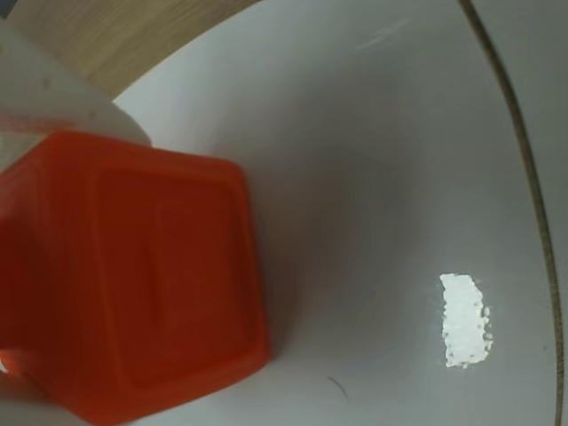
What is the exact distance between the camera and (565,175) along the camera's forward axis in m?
0.083

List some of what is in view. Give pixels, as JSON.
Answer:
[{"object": "orange square", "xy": [152, 285]}]
